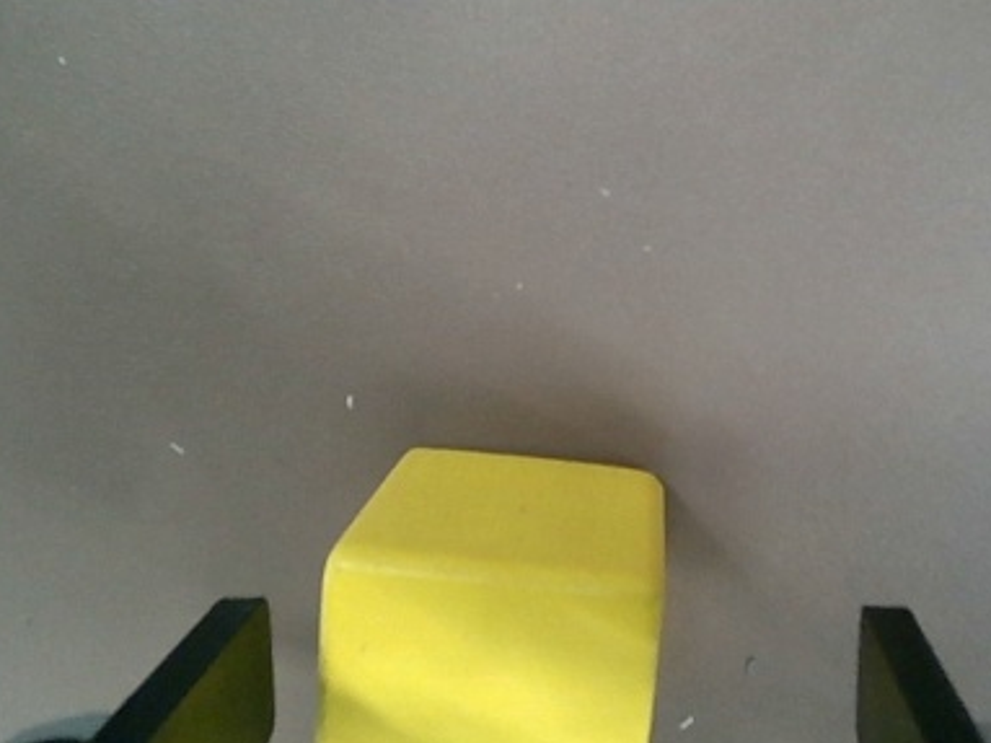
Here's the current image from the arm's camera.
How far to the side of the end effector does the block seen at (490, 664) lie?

0.4 inches left

